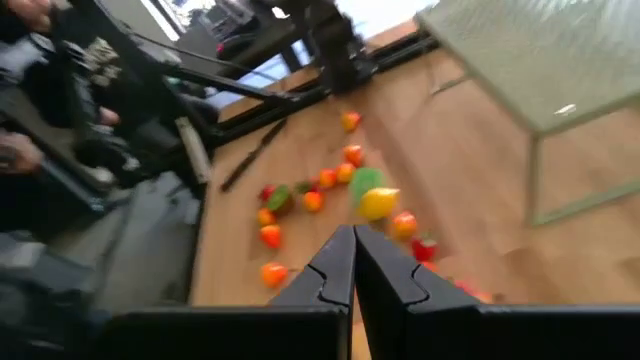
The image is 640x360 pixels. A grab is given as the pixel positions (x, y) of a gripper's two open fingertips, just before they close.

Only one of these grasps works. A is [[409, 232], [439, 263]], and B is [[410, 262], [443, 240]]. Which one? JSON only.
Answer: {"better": "B", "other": "blocked"}

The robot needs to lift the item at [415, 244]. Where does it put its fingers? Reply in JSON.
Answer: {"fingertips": [[407, 256], [445, 245]]}

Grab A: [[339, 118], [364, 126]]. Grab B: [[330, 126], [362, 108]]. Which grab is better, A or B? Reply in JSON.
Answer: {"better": "A", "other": "misses"}

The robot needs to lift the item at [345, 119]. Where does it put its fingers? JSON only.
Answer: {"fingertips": [[336, 133], [367, 112]]}

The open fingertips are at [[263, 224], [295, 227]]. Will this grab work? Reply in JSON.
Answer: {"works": false, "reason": "slips"}

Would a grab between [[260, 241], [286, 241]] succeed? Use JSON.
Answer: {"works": true}

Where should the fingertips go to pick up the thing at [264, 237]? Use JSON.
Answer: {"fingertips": [[260, 241], [288, 237]]}

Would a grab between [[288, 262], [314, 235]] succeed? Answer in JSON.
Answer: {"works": false, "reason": "misses"}

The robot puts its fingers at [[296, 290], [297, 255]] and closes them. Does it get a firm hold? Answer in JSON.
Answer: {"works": false, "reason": "misses"}

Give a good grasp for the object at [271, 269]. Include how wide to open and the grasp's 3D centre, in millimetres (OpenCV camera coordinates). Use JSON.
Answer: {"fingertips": [[265, 293], [290, 262]], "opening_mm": 55, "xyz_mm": [-71, 143, 469]}

